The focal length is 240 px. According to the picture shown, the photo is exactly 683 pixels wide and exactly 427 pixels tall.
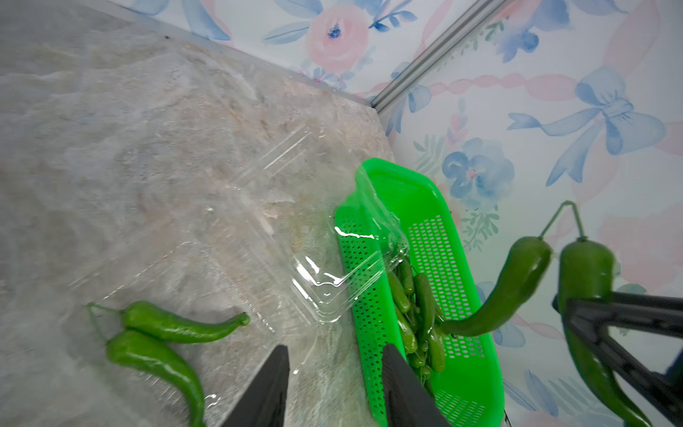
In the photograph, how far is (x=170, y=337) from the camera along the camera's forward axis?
0.631 feet

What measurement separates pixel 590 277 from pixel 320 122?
42.0 centimetres

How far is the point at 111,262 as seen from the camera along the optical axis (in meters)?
0.200

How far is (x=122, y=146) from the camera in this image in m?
0.232

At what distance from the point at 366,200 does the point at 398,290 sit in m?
0.129

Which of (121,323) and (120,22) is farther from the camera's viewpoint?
(120,22)

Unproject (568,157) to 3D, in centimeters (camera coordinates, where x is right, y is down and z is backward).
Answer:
(43.3, -10.5, -44.3)

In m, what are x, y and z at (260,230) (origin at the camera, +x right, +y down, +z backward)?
(-0.096, 0.015, -0.301)

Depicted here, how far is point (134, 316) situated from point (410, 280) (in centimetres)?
32.6

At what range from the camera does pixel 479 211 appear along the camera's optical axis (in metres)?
0.555

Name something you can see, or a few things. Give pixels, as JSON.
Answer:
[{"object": "barely discernible clear container", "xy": [333, 285]}]

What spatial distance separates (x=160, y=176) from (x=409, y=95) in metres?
0.602

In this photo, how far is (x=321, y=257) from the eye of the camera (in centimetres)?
35.2

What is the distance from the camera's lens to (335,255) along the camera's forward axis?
37.1cm

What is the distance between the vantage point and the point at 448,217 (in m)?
0.474

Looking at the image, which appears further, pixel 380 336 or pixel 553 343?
pixel 553 343

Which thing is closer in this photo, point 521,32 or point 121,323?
point 121,323

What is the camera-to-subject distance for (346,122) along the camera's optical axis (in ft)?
1.708
